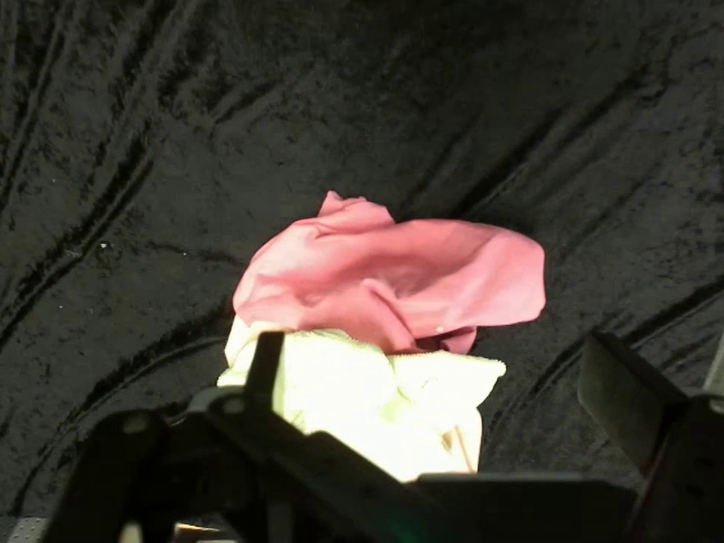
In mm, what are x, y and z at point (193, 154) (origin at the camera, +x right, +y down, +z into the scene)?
(-151, -104, 487)

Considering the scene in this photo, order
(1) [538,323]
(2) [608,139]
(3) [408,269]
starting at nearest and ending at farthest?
(3) [408,269]
(2) [608,139]
(1) [538,323]

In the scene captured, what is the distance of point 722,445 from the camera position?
0.10 metres

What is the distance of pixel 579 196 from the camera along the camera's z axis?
20.29 inches

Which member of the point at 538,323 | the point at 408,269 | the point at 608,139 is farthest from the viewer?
the point at 538,323

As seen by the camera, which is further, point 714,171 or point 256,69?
point 714,171

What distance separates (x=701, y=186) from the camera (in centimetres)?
51.6

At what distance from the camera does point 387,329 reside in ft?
1.38

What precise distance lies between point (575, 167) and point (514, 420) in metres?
0.27

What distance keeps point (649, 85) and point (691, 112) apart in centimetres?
4.6

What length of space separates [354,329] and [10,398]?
40.6cm

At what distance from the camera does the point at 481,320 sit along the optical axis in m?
0.44

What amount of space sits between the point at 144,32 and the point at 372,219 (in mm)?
246

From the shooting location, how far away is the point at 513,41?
46.5cm

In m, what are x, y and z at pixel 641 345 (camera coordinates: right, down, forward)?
(0.281, 0.075, 0.575)

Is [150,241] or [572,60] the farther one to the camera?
[150,241]

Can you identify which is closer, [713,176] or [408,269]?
[408,269]

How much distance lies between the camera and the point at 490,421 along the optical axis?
60.0cm

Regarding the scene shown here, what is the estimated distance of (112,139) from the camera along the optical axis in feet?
1.57

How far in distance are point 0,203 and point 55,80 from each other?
12.8cm

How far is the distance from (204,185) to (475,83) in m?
0.25

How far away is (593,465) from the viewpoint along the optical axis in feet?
2.05

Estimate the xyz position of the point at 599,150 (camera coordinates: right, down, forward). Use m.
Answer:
(0.208, -0.107, 0.500)
